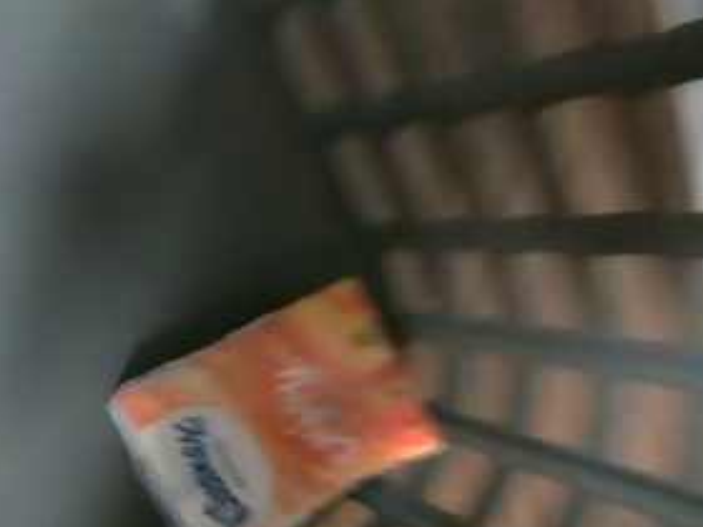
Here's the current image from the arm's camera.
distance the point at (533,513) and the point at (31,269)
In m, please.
0.131
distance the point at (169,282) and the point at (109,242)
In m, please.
0.019
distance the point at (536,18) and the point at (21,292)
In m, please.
0.126
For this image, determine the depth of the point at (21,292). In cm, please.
18.7
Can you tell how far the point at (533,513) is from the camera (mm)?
193
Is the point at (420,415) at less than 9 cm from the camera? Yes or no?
No.
